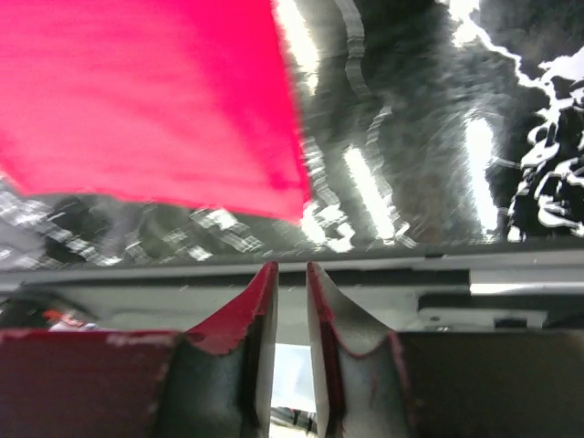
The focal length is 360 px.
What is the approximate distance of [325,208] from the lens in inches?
7.15

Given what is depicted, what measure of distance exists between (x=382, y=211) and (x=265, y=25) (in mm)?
99

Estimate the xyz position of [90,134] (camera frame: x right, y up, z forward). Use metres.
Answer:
(-0.100, 0.043, 0.173)

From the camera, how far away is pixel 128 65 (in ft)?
0.44

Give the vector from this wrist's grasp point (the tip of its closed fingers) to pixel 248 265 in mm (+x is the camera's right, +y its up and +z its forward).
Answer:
(-32, -11, 105)

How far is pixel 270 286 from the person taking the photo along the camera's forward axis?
0.11m

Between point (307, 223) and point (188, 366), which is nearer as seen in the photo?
point (188, 366)

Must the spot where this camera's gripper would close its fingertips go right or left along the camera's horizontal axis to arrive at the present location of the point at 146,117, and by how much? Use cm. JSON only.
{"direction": "left", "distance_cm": 6.3}

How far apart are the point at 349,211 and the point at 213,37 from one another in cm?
9.9

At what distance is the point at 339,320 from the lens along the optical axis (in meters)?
0.09

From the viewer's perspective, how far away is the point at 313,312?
0.10 m

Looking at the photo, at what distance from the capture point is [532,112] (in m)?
0.12

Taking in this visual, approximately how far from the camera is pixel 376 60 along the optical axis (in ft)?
0.37

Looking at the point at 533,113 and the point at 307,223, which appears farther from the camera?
the point at 307,223

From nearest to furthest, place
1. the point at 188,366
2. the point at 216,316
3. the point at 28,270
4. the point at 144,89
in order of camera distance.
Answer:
1. the point at 188,366
2. the point at 216,316
3. the point at 144,89
4. the point at 28,270

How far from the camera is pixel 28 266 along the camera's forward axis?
0.38 meters

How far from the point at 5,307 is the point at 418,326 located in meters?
0.51

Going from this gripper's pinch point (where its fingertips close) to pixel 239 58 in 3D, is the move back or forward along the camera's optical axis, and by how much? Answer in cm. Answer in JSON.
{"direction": "back", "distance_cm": 2.7}

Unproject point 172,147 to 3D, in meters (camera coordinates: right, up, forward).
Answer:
(-0.058, 0.036, 0.168)

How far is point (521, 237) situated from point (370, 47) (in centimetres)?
11.6

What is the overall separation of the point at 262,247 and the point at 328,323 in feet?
0.49

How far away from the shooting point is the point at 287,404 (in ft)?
2.39

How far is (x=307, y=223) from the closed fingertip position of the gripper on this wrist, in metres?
0.05

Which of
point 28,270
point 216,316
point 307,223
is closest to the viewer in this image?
point 216,316

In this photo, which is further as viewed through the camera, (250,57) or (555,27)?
(250,57)

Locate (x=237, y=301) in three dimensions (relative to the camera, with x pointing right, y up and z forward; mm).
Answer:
(-16, -22, 100)

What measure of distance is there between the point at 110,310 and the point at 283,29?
42.8cm
